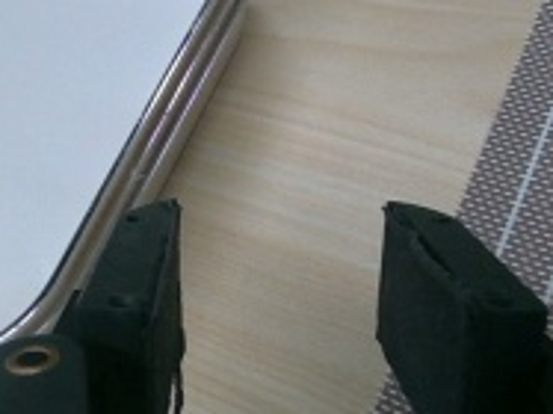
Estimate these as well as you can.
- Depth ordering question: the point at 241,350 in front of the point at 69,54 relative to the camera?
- Yes.
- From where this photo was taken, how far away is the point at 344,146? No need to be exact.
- About 18 cm.
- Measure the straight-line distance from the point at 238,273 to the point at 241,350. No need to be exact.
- About 2 cm.
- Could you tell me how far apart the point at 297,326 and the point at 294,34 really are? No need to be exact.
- About 9 cm.
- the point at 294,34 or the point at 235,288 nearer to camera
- The point at 235,288.
